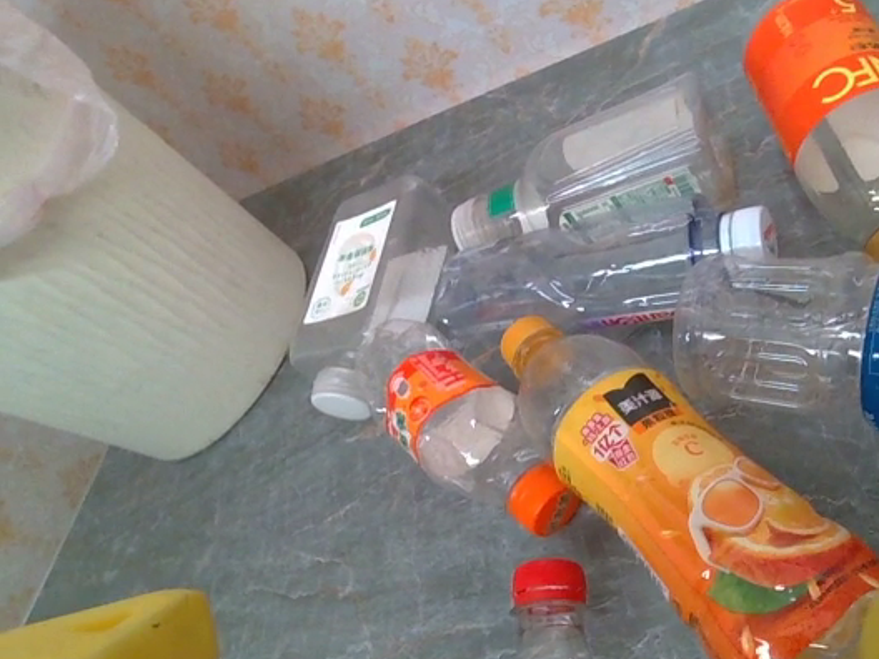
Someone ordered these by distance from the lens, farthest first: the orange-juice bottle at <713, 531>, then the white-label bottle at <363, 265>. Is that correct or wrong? wrong
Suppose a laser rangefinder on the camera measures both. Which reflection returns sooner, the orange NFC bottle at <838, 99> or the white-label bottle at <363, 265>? the orange NFC bottle
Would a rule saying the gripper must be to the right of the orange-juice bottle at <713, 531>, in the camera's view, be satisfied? no
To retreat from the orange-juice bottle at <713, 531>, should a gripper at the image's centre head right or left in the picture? left
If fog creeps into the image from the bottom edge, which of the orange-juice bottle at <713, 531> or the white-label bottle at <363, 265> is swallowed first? the orange-juice bottle
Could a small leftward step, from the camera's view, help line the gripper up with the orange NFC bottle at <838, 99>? no
